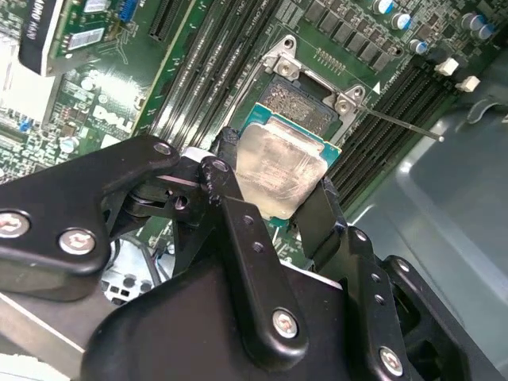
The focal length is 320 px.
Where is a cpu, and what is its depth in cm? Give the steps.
Pixel: (278, 168)
Endpoints: (237, 145), (313, 189)
Span in pixels = √((313 − 237)² + (189 − 145)²) = 88 px
Physical span ≈ 4.2 cm
Depth = focal length × physical span ÷ span in pixels = 320 × 4.2 ÷ 88 = 15.3 cm
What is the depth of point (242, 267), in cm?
7.0
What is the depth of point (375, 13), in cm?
17.9
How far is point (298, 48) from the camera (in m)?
0.19
